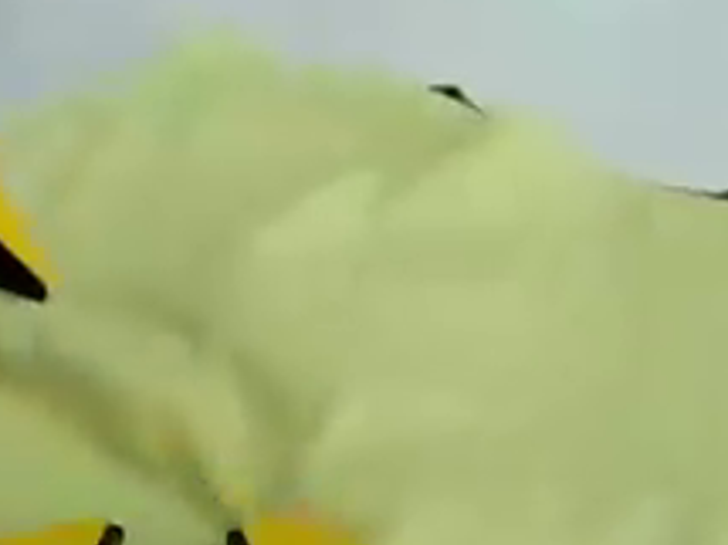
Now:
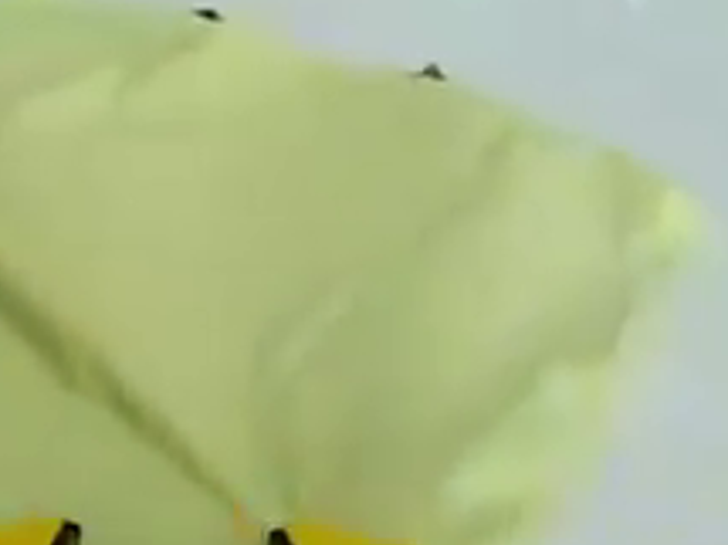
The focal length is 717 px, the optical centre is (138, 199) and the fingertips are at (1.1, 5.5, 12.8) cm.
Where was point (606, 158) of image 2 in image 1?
out of view
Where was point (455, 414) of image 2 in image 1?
out of view
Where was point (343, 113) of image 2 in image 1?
[667, 253]
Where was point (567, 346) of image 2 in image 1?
out of view
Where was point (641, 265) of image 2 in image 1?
out of view
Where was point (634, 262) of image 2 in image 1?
out of view
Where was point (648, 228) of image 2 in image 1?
out of view
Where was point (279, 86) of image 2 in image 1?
[585, 211]
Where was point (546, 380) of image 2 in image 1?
out of view
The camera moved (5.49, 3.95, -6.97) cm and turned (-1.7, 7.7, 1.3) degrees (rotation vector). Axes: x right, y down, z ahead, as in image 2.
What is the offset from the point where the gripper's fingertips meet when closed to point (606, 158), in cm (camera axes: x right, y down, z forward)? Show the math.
Match in image 1: out of view, so can't triangulate
Depth by eye ≈ 21.1 cm
Right of the camera ≈ 16.3 cm
Down from the camera ≈ -1.4 cm
From the fingertips = (right, down, depth) - fingertips = (16.3, -1.4, 21.1) - (1.1, 5.5, 12.8) = (15.2, -6.9, 8.3) cm
Would closing now pinch that exact spot? no
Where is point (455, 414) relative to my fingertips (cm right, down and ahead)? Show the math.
Match in image 1: out of view, so can't triangulate
Depth by eye ≈ 14.1 cm
Right of the camera ≈ 6.9 cm
Down from the camera ≈ 4.7 cm
From the fingertips = (right, down, depth) - fingertips = (6.9, 4.7, 14.1) - (1.1, 5.5, 12.8) = (5.8, -0.8, 1.3) cm
Would closing now pinch that exact spot? no
